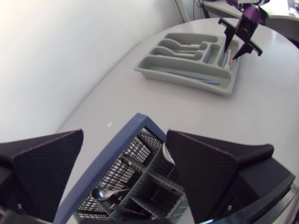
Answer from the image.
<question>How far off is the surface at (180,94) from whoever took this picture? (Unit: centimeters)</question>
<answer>43.2 cm</answer>
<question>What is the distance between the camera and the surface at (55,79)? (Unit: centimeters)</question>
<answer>51.1 cm</answer>
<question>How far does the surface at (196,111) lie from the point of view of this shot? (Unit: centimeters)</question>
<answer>37.8 cm</answer>
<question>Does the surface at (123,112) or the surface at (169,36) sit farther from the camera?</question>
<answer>the surface at (169,36)</answer>
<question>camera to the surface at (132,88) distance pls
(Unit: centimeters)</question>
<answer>54.3 cm</answer>
